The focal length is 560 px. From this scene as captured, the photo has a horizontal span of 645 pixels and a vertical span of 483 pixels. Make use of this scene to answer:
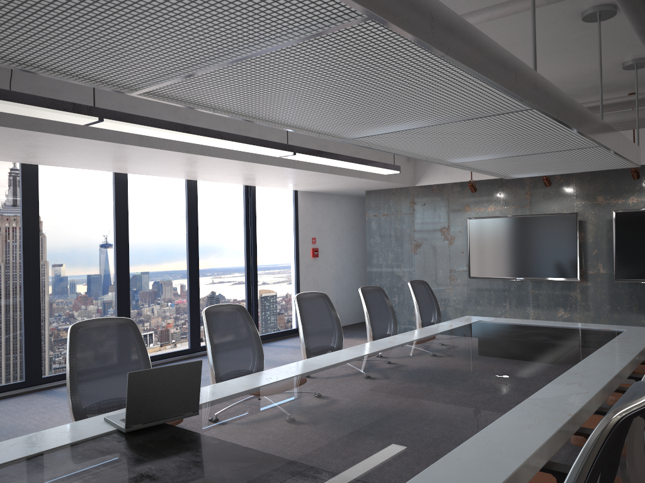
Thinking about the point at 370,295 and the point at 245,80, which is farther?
the point at 370,295

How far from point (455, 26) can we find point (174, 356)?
21.9 ft

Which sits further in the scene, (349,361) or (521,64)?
(349,361)

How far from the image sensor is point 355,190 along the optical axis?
9981 mm

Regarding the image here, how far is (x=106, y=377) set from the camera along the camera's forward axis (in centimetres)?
319

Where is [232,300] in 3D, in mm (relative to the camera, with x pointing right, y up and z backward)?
(-1404, -931, -8737)

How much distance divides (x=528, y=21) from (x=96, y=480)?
4.41 meters

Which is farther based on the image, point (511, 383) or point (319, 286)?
point (319, 286)

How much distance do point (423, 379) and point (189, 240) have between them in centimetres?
541

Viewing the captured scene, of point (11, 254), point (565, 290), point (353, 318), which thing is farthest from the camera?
point (353, 318)

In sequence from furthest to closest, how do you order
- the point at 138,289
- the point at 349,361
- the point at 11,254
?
the point at 138,289 → the point at 11,254 → the point at 349,361

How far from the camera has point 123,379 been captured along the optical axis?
10.7ft

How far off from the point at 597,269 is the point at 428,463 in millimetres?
6547

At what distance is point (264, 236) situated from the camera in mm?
9247

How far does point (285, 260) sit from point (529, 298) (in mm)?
3982

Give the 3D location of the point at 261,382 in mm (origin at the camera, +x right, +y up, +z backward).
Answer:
(-367, -853, -3368)

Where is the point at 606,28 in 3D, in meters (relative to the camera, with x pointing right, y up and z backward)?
(2.39, 1.80, -4.71)

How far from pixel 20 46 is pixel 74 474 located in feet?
5.17

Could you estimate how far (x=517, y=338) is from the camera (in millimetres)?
4750

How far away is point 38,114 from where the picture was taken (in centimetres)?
358

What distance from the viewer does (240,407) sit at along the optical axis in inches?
113

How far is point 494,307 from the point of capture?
8570 mm

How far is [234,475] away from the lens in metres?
2.02
